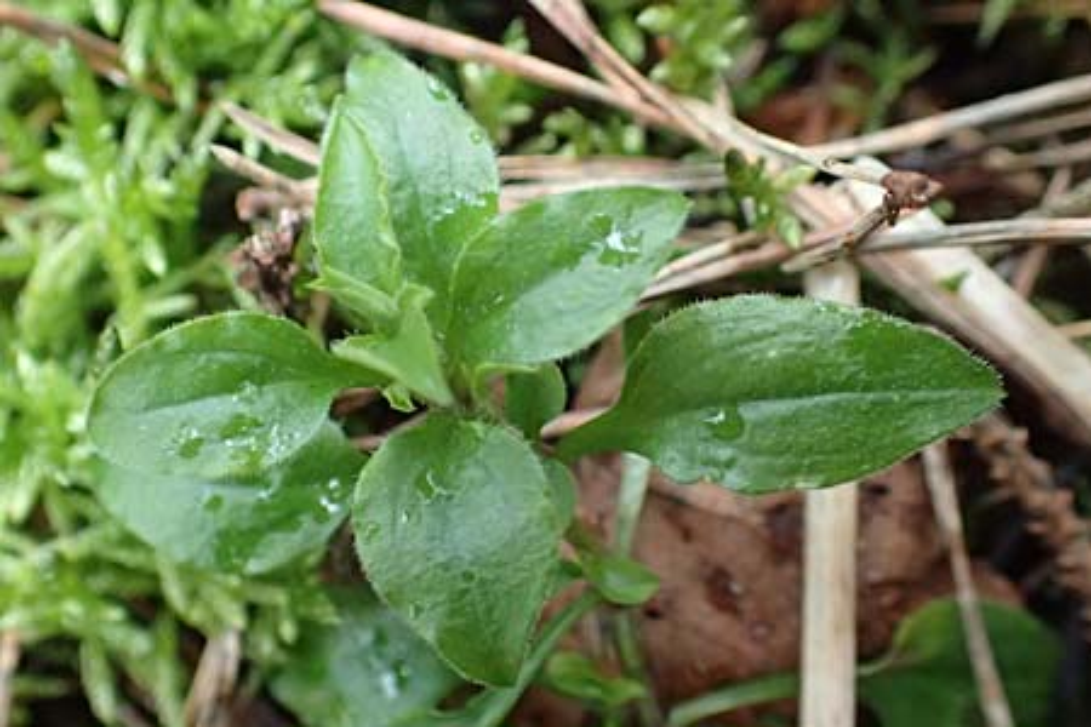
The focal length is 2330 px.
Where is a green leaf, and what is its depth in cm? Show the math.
Location: (789, 393)
Endpoints: (561, 447), (997, 384)
Size in the image = √((997 - 561)² + (447 - 384)²) = 441 px
Physical size ≈ 3.3 cm
Depth = focal length × physical size / size in the image = 2330 × 3.3 / 441 = 17.4 cm
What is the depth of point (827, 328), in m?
0.173
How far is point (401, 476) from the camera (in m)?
0.172
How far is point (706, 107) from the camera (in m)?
0.215
